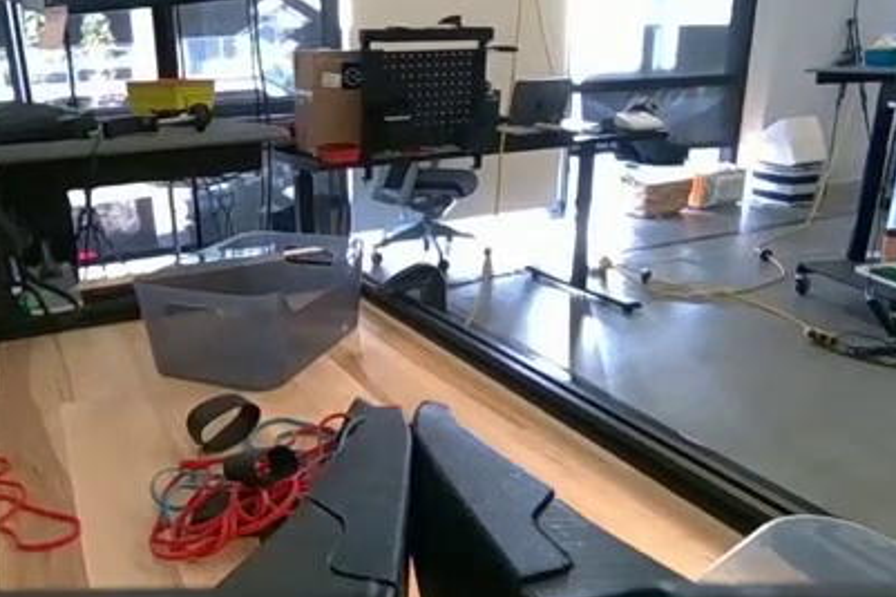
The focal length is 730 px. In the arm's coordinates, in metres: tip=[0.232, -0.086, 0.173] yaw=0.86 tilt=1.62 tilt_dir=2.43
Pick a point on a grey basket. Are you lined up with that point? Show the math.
Grey basket: at (249, 311)
Going straight down, the gripper lands: below the image
Gap right in the image ≈ -0.086 m
Gap up in the image ≈ 0.421 m
Image right, in the arm's axes = (cos(yaw), sin(yaw)) = (cos(0.86), sin(0.86)) = (0.652, 0.758)
Image up, in the arm's axes = (-sin(yaw), cos(yaw)) = (-0.758, 0.652)
Move = gap right * image right + gap up * image up = -0.086 * (0.652, 0.758) + 0.421 * (-0.758, 0.652) = (-0.375, 0.209) m
Goal = tip + move = (0.232, -0.086) + (-0.375, 0.209) = (-0.143, 0.123) m
Distance to move = sqrt((-0.375)^2 + 0.209^2) = 0.429 m
Lined up (within 0.02 m)? 0.429 >= 0.02, so no
